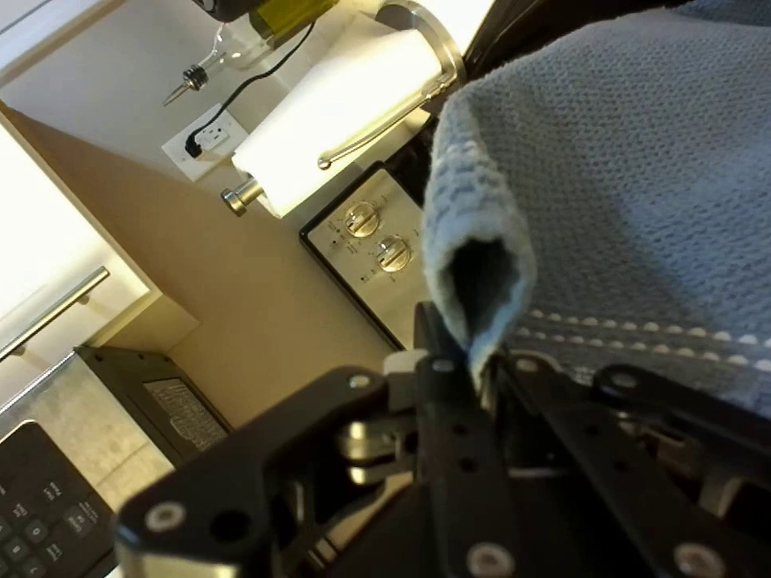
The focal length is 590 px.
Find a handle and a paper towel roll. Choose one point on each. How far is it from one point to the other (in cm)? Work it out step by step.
Handle: pixel (100, 274), depth ≈ 55.5 cm
Paper towel roll: pixel (379, 65), depth ≈ 74.4 cm
Difference across the image ≈ 38.3 cm
Depth difference = 74.4 − 55.5 = 18.9 cm
Straight-line distance = √(difference across the image² + depth difference²) = √(38.3² + 18.9²) = 42.7 cm
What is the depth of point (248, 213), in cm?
93.1
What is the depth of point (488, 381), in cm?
13.6
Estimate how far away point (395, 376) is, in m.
0.132
